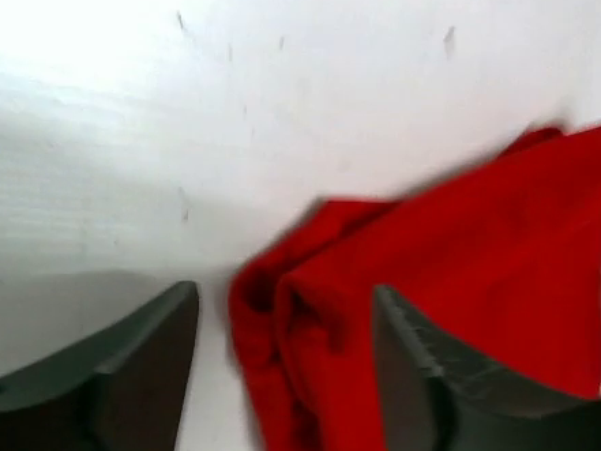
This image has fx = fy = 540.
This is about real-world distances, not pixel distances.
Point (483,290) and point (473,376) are 21.4 cm apart.
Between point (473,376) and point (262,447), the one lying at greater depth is point (262,447).
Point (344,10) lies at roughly 19.6 cm from the camera.
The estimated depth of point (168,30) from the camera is 15.8 cm.
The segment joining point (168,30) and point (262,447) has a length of 16.3 cm.
